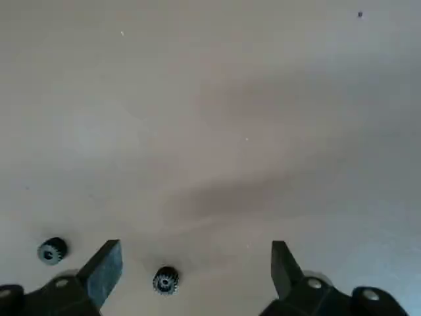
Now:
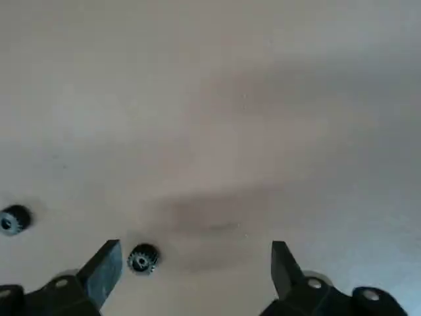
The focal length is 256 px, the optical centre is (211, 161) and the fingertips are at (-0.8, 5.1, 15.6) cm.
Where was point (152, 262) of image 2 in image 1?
[174, 282]
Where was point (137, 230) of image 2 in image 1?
[159, 253]
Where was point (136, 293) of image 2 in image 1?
[161, 311]
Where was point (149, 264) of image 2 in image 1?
[171, 284]
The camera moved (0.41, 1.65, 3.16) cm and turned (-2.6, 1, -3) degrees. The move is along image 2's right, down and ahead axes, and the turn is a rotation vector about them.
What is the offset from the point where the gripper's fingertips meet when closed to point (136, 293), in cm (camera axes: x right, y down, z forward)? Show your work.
Same point in image 1: (161, 311)
Lens distortion: small
Corrected for the turn = (161, 311) rotated by (2.6, -1, 3) degrees = (150, 293)
Disparity in x = 150 - 136 = 14 px
Pixels from centre = 150 - 211 = -61 px
Depth = (focal length * move right - pixels from centre * move ahead) / disparity = (256 * 0.41 - (-61) * 3.16) / 14 = (104.96 - (-192.76)) / 14 = 297.72 / 14 = 21.3 cm
Right of the camera = (x - centre x) * depth / focal length = (136 - 211) * 21.3 / 256 = -6.2 cm
Down from the camera = (y - centre y) * depth / focal length = (293 - 161) * 21.3 / 256 = 11.0 cm
From the fingertips = (right, down, depth) - fingertips = (-6.2, 11.0, 21.3) - (-0.8, 5.1, 15.6) = (-5.4, 5.9, 5.7) cm
Would closing now pinch that exact spot? no
